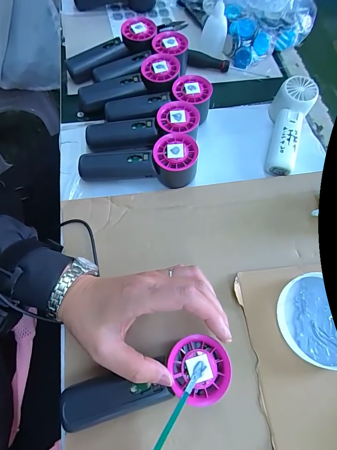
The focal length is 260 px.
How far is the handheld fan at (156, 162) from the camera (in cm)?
35.4
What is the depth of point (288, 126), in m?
0.365
